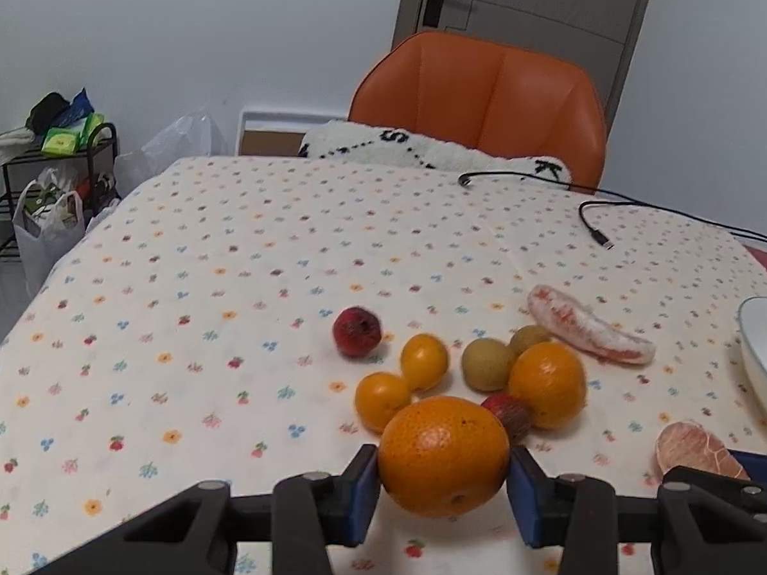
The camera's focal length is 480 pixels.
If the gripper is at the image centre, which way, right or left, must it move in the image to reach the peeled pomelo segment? Right
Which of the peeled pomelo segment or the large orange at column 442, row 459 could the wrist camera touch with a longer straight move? The peeled pomelo segment
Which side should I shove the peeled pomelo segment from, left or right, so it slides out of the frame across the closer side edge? Left
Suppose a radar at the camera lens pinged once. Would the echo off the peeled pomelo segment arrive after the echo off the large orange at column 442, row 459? Yes
